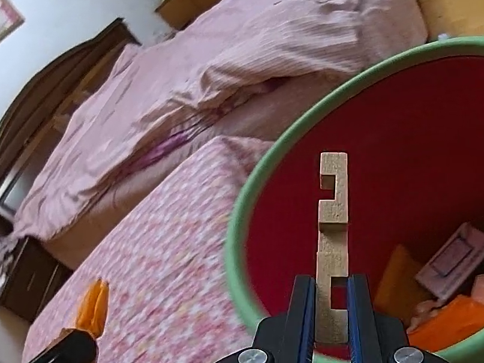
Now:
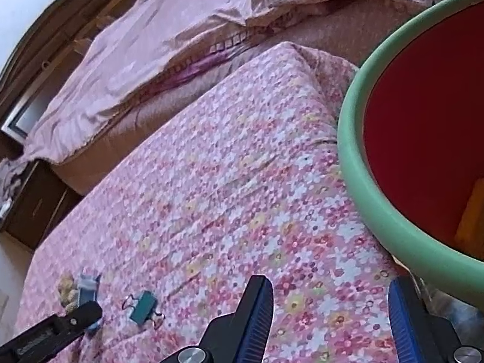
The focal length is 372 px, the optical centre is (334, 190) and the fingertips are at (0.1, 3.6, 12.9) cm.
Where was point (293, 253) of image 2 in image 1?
[201, 336]
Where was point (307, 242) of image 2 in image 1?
[209, 329]
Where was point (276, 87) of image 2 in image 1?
[203, 187]
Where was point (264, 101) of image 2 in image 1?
[193, 201]
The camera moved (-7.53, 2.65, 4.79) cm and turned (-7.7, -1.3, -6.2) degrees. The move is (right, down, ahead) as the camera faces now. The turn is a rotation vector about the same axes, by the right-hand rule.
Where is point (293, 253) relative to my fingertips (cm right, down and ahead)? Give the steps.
In image 1: (201, 336)
Lens distortion: too large to triangulate
Depth by eye ≈ 20.4 cm
Right of the camera = (x - centre x) * depth / focal length = (293 - 334) * 20.4 / 372 = -2.2 cm
Down from the camera = (y - centre y) * depth / focal length = (253 - 190) * 20.4 / 372 = 3.5 cm
Offset = (right, down, depth) - fingertips = (-2.2, 3.5, 20.4) - (0.1, 3.6, 12.9) = (-2.3, -0.1, 7.5) cm
Between the fingers? no
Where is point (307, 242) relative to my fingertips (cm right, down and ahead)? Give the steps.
In image 1: (209, 329)
Lens distortion: too large to triangulate
Depth by eye ≈ 20.3 cm
Right of the camera = (x - centre x) * depth / focal length = (307 - 334) * 20.3 / 372 = -1.5 cm
Down from the camera = (y - centre y) * depth / focal length = (242 - 190) * 20.3 / 372 = 2.8 cm
Offset = (right, down, depth) - fingertips = (-1.5, 2.8, 20.3) - (0.1, 3.6, 12.9) = (-1.6, -0.8, 7.4) cm
Between the fingers? no
